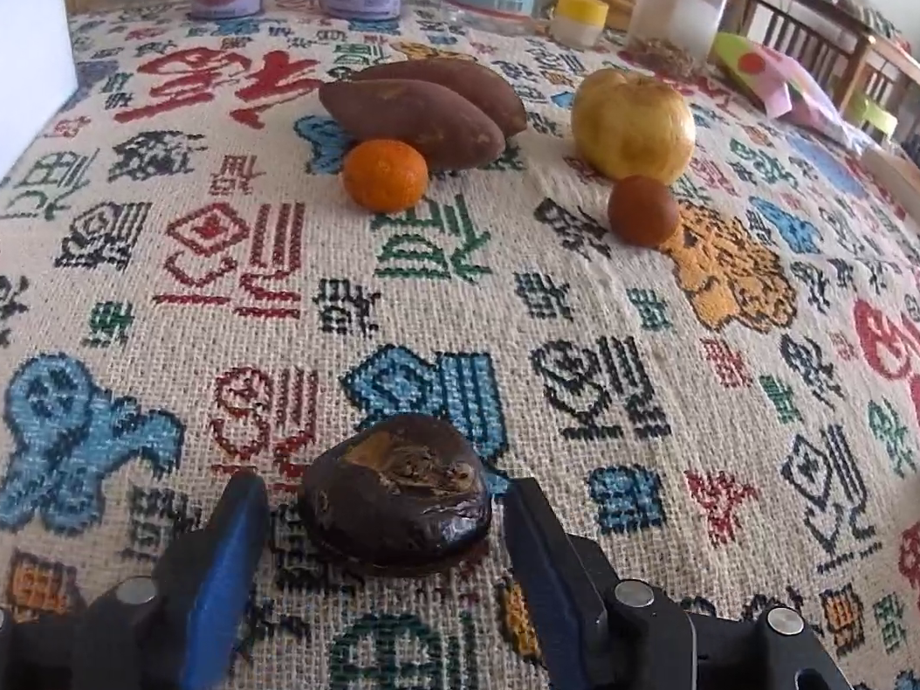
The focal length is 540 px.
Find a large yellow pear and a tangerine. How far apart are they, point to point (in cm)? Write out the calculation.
Large yellow pear: at (633, 123), depth ≈ 20.9 cm
Tangerine: at (386, 175), depth ≈ 18.9 cm
Difference in the image plane ≈ 11.8 cm
Depth difference = 20.9 − 18.9 = 2.0 cm
Straight-line distance = √(difference in the image plane² + depth difference²) = √(11.8² + 2.0²) = 12.0 cm
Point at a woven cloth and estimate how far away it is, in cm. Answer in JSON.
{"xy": [172, 301], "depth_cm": 16.3}
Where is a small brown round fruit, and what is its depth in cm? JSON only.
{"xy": [642, 210], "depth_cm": 19.5}
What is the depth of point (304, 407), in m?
0.144
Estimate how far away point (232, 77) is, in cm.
28.1
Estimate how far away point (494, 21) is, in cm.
38.2
